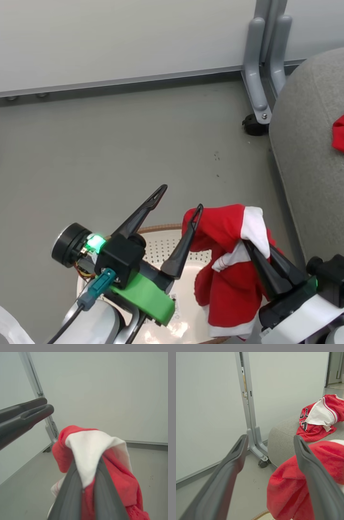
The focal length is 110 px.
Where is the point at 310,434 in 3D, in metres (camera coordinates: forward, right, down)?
(0.453, 0.209, -0.006)

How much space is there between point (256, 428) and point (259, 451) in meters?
0.174

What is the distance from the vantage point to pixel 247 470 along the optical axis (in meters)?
0.804

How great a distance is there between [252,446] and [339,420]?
61.5 cm

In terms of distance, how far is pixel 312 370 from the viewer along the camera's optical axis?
1033 millimetres

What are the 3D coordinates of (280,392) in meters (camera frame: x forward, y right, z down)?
(0.906, 0.167, -0.353)

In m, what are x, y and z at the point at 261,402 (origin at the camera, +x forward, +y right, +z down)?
(0.842, 0.016, -0.247)

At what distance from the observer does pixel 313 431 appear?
460 millimetres

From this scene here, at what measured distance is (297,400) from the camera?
1.055 m

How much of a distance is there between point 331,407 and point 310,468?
48.2cm

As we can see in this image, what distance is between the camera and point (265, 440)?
0.993 metres

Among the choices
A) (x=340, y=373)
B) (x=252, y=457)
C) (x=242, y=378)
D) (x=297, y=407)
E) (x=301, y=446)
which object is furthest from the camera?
(x=340, y=373)

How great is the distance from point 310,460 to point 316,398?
136.1 cm

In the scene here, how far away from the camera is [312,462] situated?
0.074 m

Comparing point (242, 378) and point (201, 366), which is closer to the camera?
point (201, 366)

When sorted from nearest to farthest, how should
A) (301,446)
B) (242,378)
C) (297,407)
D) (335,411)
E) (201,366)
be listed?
(301,446) → (335,411) → (201,366) → (242,378) → (297,407)

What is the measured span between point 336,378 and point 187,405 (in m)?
5.538

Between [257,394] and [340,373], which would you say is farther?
[340,373]

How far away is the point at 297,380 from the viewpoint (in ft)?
3.172

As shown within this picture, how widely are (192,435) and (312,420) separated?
2.076ft

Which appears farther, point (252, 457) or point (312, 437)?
point (252, 457)

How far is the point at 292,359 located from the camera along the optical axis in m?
0.856

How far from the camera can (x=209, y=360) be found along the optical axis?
1.897ft
